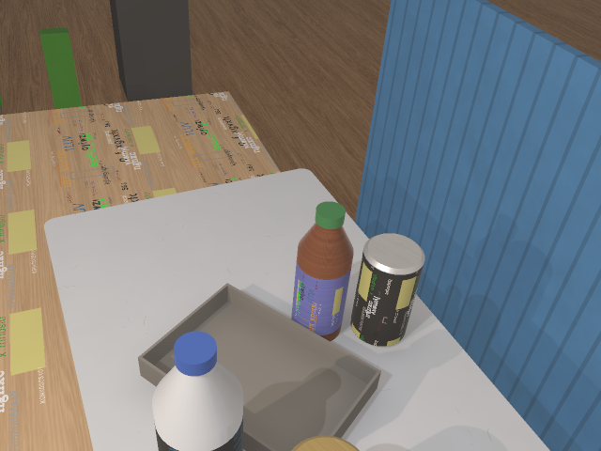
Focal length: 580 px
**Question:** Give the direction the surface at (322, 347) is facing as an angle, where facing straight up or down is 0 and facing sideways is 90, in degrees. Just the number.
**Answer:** 90

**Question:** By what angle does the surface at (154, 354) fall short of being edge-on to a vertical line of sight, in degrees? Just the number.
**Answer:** 1

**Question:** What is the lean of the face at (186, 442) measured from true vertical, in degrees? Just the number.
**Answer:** 1

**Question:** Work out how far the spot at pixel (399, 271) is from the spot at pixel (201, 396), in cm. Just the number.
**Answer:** 26.4

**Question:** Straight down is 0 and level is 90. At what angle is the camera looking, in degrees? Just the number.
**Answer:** 52

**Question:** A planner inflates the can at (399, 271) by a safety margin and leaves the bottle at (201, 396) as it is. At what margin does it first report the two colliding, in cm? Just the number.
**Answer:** 20.5

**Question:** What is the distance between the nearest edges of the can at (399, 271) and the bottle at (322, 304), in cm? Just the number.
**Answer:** 1.1

